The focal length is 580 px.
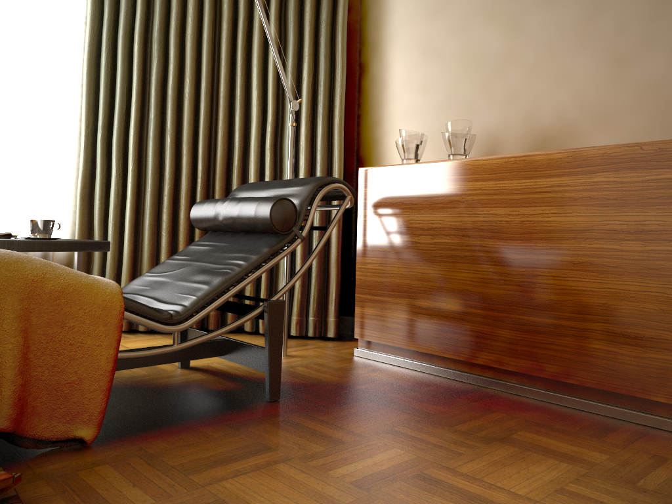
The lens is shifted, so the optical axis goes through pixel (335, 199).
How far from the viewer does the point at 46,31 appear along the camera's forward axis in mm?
3228

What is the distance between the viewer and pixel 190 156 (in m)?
3.26

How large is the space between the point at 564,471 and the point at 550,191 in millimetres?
978

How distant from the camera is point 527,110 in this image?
2.65 m

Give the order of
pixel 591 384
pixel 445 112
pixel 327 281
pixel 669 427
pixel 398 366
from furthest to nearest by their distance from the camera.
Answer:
pixel 327 281 > pixel 445 112 > pixel 398 366 > pixel 591 384 > pixel 669 427

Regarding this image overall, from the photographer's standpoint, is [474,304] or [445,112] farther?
[445,112]

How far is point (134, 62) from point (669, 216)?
276cm

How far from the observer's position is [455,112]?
2.94 meters

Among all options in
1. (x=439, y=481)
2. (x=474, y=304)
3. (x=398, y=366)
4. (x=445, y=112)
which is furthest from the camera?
(x=445, y=112)

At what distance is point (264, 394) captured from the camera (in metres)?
2.06

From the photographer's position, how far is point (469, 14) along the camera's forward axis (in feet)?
9.57

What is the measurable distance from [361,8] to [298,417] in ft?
8.20

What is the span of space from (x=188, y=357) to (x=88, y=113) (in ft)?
5.92

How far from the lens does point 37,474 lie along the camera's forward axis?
133cm

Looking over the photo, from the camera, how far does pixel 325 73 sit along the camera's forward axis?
325cm

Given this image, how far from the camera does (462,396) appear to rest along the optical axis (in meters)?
2.11

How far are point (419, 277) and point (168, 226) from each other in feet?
4.86

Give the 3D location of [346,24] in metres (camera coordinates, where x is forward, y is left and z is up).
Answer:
(3.29, -0.06, 1.00)

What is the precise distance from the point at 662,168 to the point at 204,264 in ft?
5.16

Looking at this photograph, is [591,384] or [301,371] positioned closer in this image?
[591,384]

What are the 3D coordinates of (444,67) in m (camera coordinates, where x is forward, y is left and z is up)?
(3.01, -0.56, 0.68)

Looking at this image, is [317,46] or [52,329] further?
[317,46]

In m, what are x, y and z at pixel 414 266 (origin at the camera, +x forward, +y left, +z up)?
(2.51, -0.34, -0.29)
